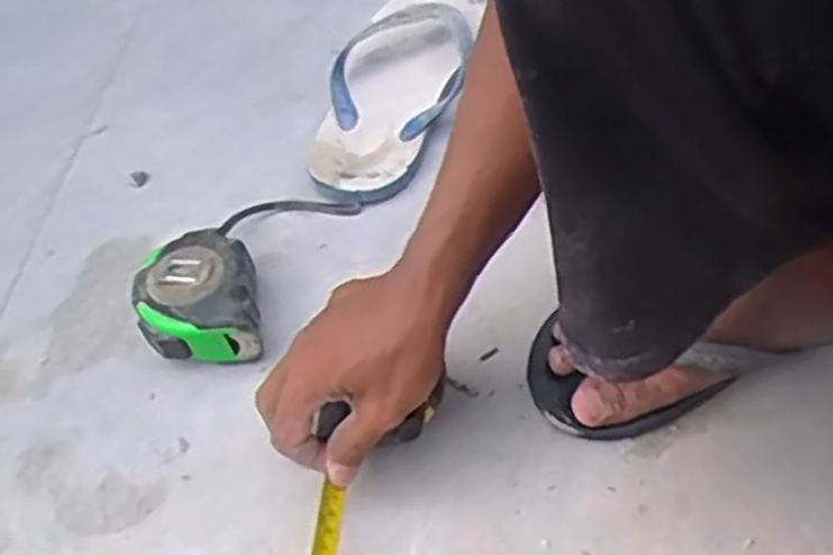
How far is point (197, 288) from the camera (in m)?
0.585
